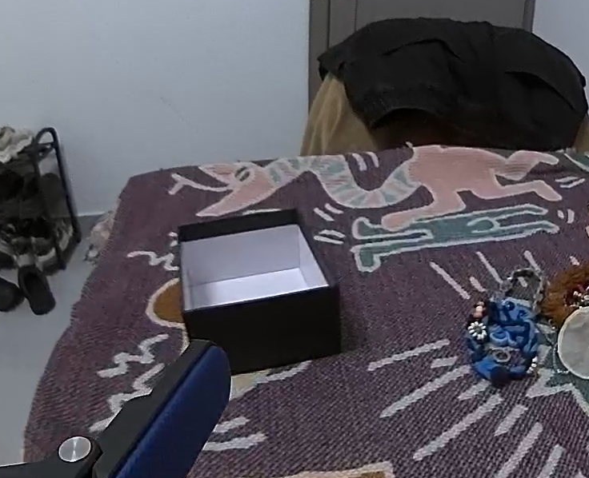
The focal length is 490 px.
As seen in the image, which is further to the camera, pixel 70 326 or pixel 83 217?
pixel 83 217

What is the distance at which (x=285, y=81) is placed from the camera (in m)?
1.776

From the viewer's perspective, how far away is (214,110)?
1815mm

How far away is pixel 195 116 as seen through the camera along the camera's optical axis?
1.821 meters

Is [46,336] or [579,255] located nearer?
[579,255]

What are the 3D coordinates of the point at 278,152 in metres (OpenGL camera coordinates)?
(-0.070, 0.335, -1.920)

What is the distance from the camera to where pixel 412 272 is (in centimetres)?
42.6

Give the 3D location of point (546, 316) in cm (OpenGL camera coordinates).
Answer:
(19.5, -6.5, -34.8)

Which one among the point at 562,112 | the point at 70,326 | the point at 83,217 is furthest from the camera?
the point at 83,217

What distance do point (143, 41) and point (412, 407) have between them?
1.712 meters

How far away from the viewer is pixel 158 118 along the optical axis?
5.944 feet

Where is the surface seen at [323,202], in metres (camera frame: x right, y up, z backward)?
(0.033, 0.041, -0.555)

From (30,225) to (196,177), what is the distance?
150.0 cm

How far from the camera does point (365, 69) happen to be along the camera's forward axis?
76.1 cm

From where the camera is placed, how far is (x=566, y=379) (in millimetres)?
294

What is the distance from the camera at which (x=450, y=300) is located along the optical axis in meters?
0.387

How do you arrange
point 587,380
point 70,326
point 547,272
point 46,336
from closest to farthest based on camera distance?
point 587,380 < point 70,326 < point 547,272 < point 46,336

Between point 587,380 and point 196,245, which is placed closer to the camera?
point 587,380

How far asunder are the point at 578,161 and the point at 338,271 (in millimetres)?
414

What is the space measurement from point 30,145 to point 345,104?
1.408 meters

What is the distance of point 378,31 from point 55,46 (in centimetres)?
140.0

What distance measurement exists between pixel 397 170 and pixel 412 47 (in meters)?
0.312

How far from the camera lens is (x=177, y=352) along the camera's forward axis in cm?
35.9
